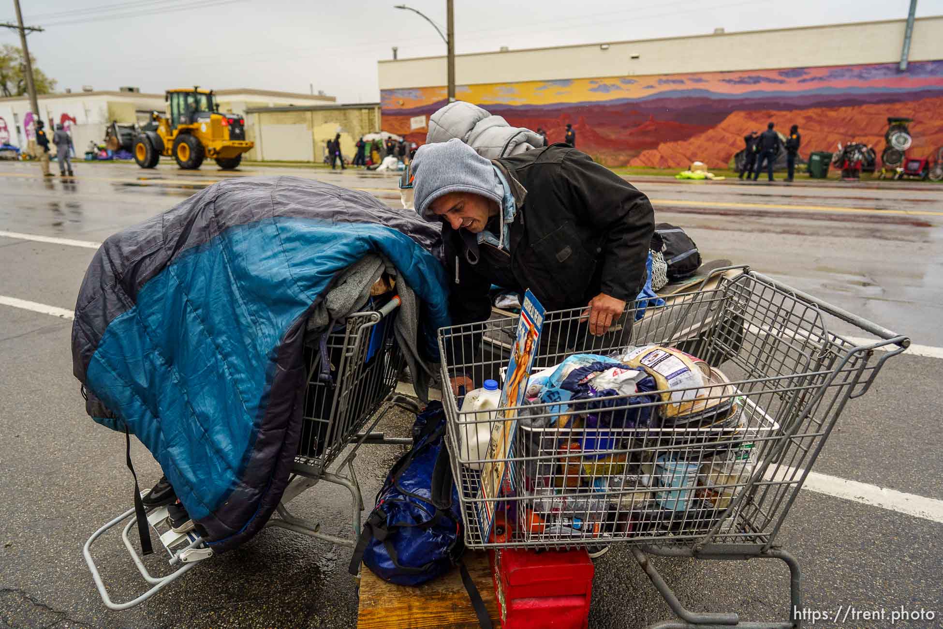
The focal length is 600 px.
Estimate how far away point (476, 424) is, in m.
2.32
